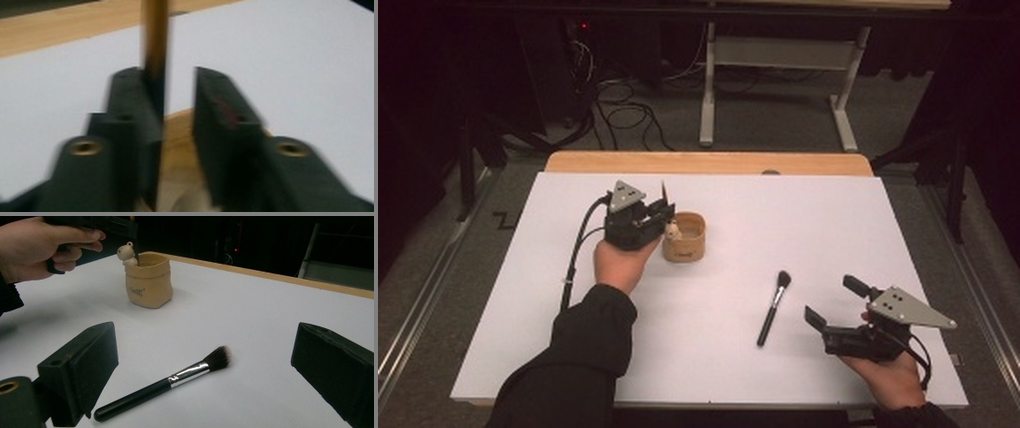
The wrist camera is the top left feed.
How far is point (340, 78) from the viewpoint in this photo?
365 millimetres

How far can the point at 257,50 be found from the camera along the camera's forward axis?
372 millimetres

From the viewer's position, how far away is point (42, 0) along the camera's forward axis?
1.657 metres

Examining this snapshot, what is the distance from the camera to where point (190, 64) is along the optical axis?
0.328 metres

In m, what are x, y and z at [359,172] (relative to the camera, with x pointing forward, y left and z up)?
(0.274, -0.126, -0.048)

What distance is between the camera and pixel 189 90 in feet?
0.984

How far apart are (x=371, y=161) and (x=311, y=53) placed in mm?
144

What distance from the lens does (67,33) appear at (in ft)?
1.160

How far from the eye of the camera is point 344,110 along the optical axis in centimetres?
32.6

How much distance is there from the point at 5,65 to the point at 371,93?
34.6 centimetres

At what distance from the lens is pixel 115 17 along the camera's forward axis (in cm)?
39.4

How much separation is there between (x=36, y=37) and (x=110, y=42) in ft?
0.281

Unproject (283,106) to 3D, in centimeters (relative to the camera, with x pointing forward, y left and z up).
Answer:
(31.2, -8.3, 0.1)

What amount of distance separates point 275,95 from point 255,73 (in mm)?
31

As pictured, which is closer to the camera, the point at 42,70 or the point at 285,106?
the point at 42,70

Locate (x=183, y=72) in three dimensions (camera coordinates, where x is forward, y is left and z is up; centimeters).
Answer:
(31.6, 0.4, 3.2)

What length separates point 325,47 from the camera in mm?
408

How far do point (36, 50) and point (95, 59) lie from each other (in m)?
0.073

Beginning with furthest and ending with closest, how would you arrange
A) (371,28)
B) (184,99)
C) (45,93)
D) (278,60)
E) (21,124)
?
(371,28) → (278,60) → (184,99) → (45,93) → (21,124)

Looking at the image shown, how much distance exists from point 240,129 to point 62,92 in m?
0.219

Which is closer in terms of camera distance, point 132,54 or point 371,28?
point 132,54

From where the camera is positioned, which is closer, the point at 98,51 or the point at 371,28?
the point at 98,51

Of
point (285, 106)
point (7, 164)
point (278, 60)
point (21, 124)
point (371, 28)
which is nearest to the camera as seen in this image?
point (7, 164)
